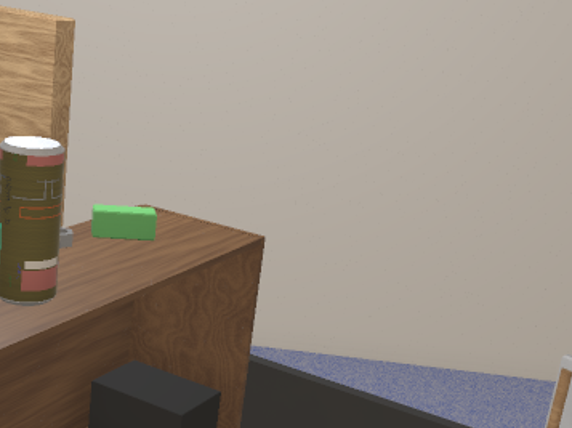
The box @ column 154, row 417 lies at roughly 110cm from the camera.
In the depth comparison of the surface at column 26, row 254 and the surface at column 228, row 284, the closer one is the surface at column 26, row 254.
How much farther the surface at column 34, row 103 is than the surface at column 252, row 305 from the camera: 108cm.
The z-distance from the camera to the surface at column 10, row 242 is 82cm.
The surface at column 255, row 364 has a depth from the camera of 143cm.
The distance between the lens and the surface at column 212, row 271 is 116cm.
